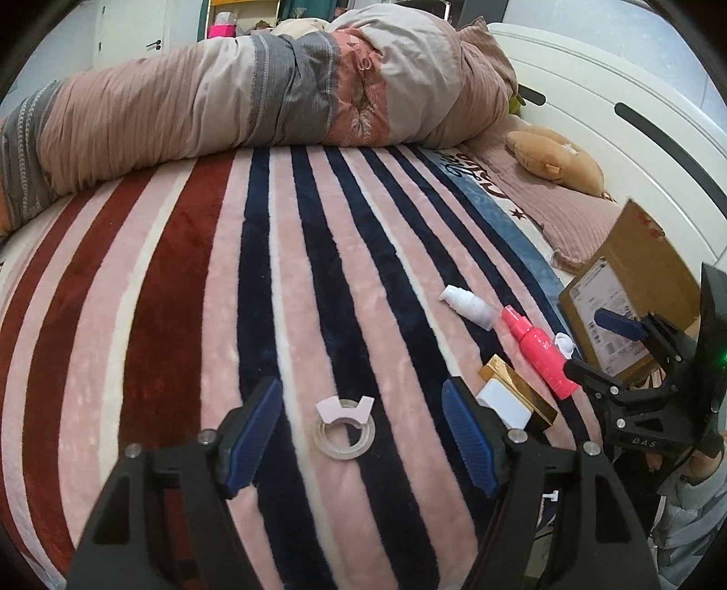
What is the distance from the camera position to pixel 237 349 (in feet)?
0.661

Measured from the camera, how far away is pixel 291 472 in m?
0.155

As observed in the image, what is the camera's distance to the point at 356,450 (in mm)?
166

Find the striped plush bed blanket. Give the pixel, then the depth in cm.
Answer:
[182,282], 22.8 cm

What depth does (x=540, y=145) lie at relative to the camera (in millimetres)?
415

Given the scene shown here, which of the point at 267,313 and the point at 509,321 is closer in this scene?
the point at 267,313

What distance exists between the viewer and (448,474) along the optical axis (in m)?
0.171

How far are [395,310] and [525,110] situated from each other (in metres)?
1.085

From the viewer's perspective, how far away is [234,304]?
22.7 cm

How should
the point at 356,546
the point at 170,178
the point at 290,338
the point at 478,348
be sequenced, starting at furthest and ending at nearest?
the point at 170,178
the point at 478,348
the point at 290,338
the point at 356,546

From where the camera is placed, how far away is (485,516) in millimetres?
151

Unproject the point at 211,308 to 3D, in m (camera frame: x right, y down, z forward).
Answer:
(-0.132, 0.001, 0.218)

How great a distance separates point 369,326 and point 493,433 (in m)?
0.170

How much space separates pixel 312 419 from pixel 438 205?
14.38 inches

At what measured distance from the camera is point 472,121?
50.0 centimetres

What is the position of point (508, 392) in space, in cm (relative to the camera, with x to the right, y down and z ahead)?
(12.7, 7.4, 21.1)

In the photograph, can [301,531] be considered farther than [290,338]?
No

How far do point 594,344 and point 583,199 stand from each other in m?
0.344
